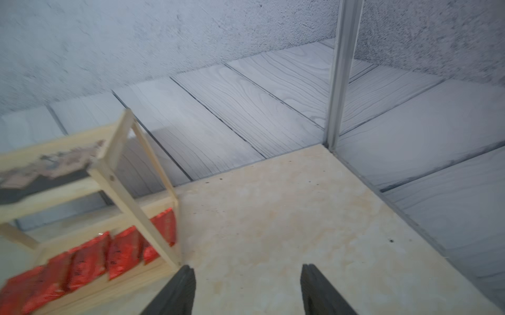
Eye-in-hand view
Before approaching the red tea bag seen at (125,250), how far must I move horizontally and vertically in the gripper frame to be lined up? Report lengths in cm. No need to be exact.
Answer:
The sideways and vertical offset from the gripper's axis to the red tea bag seen at (125,250) is 22cm to the left and 17cm down.
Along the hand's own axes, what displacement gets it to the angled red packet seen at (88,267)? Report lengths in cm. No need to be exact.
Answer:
Move the gripper 28cm to the left, 19cm down and 13cm forward.
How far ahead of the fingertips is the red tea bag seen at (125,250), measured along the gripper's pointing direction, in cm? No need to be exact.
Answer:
16cm or so.
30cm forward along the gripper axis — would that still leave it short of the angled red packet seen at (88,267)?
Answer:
No.
